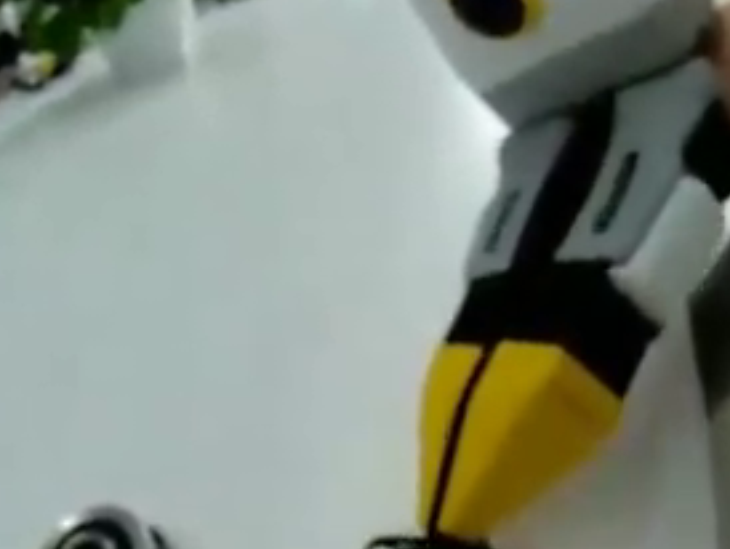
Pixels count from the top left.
* **the spot at pixel 150,230 depth estimate:** 33.1 centimeters.
* **the spot at pixel 291,374 depth estimate:** 21.0 centimeters.
* **the spot at pixel 201,502 depth estimate:** 16.9 centimeters.
* **the spot at pixel 592,19 depth estimate:** 12.7 centimeters.
* **the spot at pixel 182,211 depth estimate:** 34.3 centimeters.
* **the spot at pixel 97,401 depth estimate:** 21.6 centimeters.
